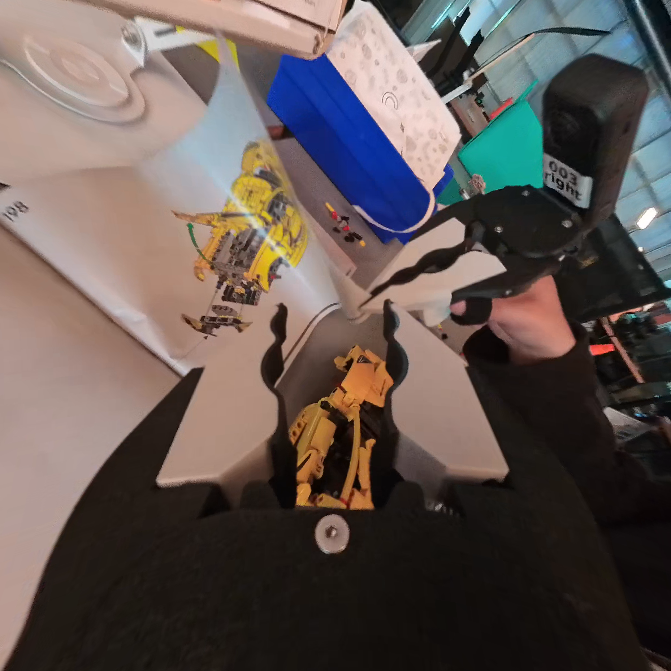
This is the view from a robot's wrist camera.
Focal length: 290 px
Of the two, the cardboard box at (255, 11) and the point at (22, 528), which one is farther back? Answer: That would be the cardboard box at (255, 11).
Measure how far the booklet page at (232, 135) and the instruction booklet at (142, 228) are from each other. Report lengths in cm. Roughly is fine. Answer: It's about 11 cm.
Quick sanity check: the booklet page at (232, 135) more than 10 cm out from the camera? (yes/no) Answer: Yes.
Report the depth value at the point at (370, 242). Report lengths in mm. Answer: The depth is 442 mm.
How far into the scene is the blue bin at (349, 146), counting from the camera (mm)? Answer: 391 mm or so.
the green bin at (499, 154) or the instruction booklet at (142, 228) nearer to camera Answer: The instruction booklet is the nearer one.
